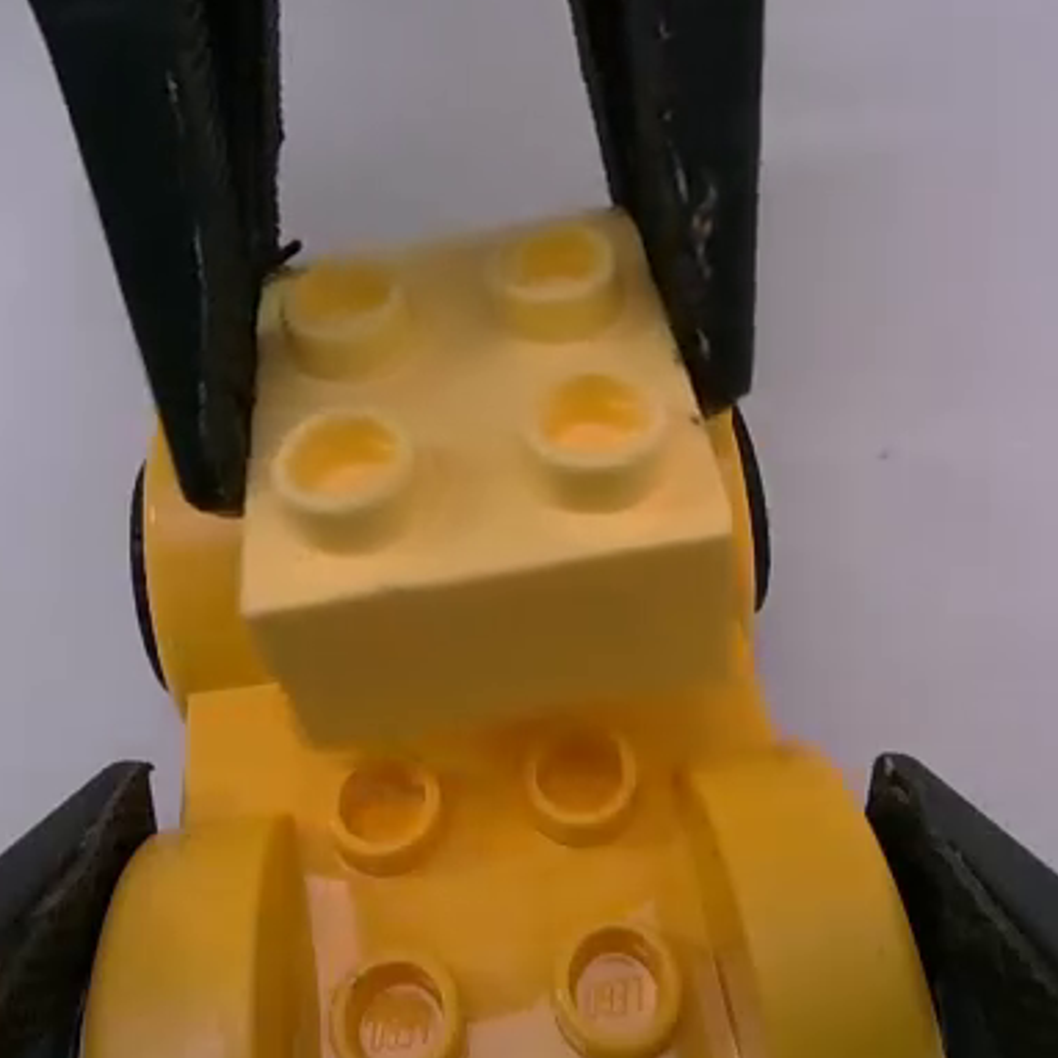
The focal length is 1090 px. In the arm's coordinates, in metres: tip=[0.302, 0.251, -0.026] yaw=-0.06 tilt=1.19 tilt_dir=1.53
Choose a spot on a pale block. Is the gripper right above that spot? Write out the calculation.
Pale block: at (487, 617)
Where the gripper would land: (522, 824)
Offset right in the picture ≈ -0.001 m
Offset up in the picture ≈ 0.002 m
Picture right, in the arm's axes = (cos(yaw), sin(yaw)) = (cos(-0.06), sin(-0.06)) = (0.998, -0.060)
Picture up, in the arm's axes = (-sin(yaw), cos(yaw)) = (0.060, 0.998)
Move = offset right × picture right + offset up × picture up = -0.001 × (0.998, -0.060) + 0.002 × (0.060, 0.998) = (-0.001, 0.002) m
Target = tip + move = (0.302, 0.251) + (-0.001, 0.002) = (0.301, 0.253) m
Length of the move = √((-0.001)² + 0.002²) = 0.002 m
Lined up (within 0.02 m)? 0.002 < 0.02, so yes
